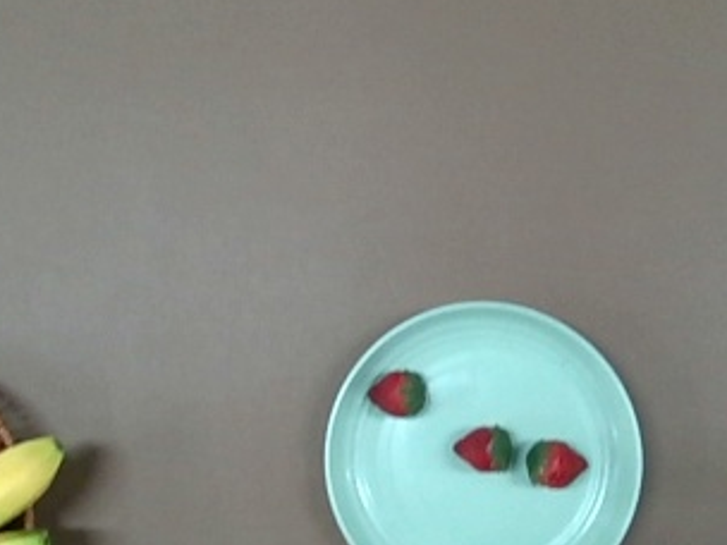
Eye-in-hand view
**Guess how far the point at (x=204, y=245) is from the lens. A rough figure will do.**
0.63 metres

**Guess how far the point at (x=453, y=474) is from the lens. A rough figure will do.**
0.60 metres

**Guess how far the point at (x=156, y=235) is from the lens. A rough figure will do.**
0.64 metres

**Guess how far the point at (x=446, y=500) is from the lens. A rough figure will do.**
0.59 metres

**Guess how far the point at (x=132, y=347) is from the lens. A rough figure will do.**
0.63 metres

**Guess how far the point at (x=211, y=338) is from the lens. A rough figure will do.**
0.63 metres

